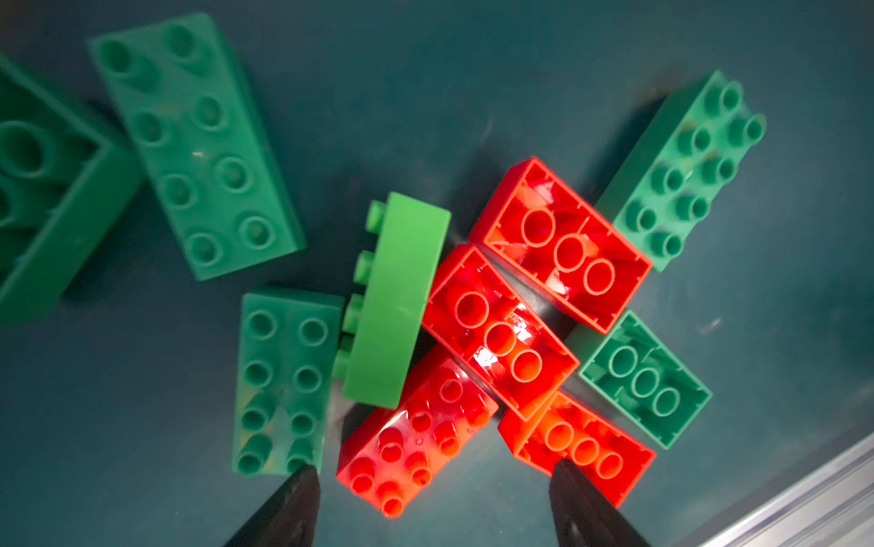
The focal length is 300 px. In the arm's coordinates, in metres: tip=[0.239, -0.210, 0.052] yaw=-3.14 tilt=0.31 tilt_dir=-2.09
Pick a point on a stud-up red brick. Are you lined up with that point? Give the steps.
Stud-up red brick: pixel (416, 436)
Spot straight below the gripper: (419, 423)
Offset right in the image ≈ -0.001 m
Offset up in the image ≈ -0.006 m
Image right, in the arm's axes = (cos(yaw), sin(yaw)) = (cos(-3.14), sin(-3.14)) = (-1.000, -0.002)
Image up, in the arm's axes = (-sin(yaw), cos(yaw)) = (0.002, -1.000)
Move = offset right * image right + offset up * image up = -0.001 * (-1.000, -0.002) + (-0.006) * (0.002, -1.000) = (0.001, 0.006) m
Target = tip + move = (0.239, -0.210) + (0.001, 0.006) = (0.240, -0.204) m
Length of the move = sqrt(0.001^2 + 0.006^2) = 0.006 m
Lined up (within 0.02 m)? 0.006 < 0.02, so yes
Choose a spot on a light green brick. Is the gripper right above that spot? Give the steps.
Light green brick: pixel (395, 302)
Spot straight below the gripper: (419, 423)
Offset right in the image ≈ -0.009 m
Offset up in the image ≈ 0.046 m
Image right, in the arm's axes = (cos(yaw), sin(yaw)) = (cos(-3.14), sin(-3.14)) = (-1.000, -0.002)
Image up, in the arm's axes = (-sin(yaw), cos(yaw)) = (0.002, -1.000)
Move = offset right * image right + offset up * image up = -0.009 * (-1.000, -0.002) + 0.046 * (0.002, -1.000) = (0.009, -0.046) m
Target = tip + move = (0.239, -0.210) + (0.009, -0.046) = (0.248, -0.256) m
Length of the move = sqrt(0.009^2 + (-0.046)^2) = 0.047 m
Lined up (within 0.02 m)? 0.047 >= 0.02, so no
